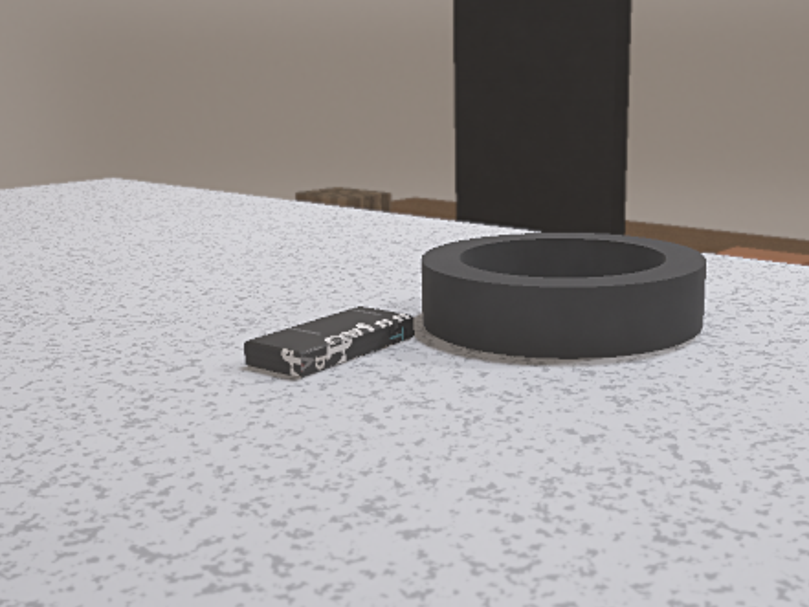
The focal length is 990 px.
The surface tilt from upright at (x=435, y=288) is 0°.
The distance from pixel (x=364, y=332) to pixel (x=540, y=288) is 0.060 m.
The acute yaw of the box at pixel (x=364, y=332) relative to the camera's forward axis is 39°.
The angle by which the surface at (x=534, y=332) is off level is 90°.
